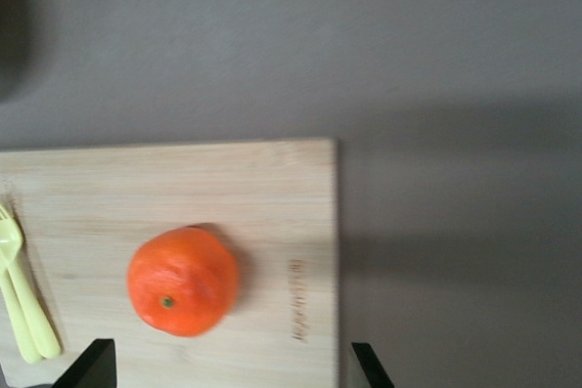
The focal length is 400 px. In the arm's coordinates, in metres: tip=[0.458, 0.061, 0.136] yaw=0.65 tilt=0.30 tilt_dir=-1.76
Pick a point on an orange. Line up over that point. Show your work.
Orange: pixel (183, 273)
Spot straight below the gripper: (284, 249)
Error right in the image ≈ -0.054 m
Error up in the image ≈ 0.001 m
Image right, in the arm's axes = (cos(yaw), sin(yaw)) = (cos(0.65), sin(0.65)) = (0.796, 0.605)
Image up, in the arm's axes = (-sin(yaw), cos(yaw)) = (-0.605, 0.796)
Move = error right × image right + error up × image up = -0.054 × (0.796, 0.605) + 0.001 × (-0.605, 0.796) = (-0.044, -0.032) m
Goal = tip + move = (0.458, 0.061) + (-0.044, -0.032) = (0.414, 0.029) m
Length of the move = √((-0.044)² + (-0.032)²) = 0.054 m
Lined up already (within 0.02 m)? 0.054 ≥ 0.02, so no
